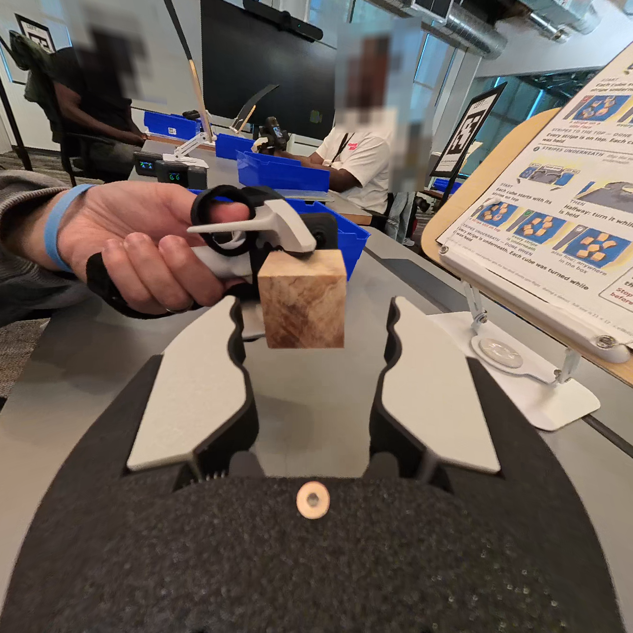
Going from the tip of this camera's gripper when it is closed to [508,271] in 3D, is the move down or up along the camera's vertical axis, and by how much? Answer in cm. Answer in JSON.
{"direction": "up", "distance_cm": 4.3}

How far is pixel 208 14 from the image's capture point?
2745 millimetres

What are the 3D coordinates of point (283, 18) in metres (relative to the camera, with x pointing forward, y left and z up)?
(2.851, 0.352, 3.198)

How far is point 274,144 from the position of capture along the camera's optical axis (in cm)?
114.6

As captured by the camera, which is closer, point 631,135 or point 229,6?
point 631,135

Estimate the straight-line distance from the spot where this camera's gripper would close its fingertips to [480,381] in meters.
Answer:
0.086

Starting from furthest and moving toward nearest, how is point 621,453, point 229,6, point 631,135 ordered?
1. point 229,6
2. point 621,453
3. point 631,135

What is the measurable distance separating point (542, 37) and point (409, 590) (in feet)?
22.172

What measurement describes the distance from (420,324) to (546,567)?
71mm

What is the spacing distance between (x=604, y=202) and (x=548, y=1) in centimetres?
525.9

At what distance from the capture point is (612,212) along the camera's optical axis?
0.868 ft

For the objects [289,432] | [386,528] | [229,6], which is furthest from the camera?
[229,6]

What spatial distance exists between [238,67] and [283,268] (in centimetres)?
417.4

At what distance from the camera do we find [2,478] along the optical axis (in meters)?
0.178

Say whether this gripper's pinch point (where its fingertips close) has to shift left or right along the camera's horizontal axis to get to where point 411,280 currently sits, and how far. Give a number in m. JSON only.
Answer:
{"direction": "right", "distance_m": 0.217}

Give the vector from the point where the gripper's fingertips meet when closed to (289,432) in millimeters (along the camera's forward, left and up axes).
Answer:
(102, 24, -116)

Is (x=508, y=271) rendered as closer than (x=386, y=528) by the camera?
No

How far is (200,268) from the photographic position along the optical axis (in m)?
0.183

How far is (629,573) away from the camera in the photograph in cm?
20.4

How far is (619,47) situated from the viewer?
132.24 inches

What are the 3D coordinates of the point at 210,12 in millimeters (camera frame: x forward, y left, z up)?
(2745, 1096, 3140)

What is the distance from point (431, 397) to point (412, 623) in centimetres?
4.7

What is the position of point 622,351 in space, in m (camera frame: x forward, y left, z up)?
(0.222, -0.255, -0.029)

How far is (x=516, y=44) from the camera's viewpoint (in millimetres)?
4317

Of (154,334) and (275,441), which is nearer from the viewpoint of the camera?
(275,441)

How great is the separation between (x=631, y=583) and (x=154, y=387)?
0.356m

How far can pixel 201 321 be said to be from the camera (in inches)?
4.09
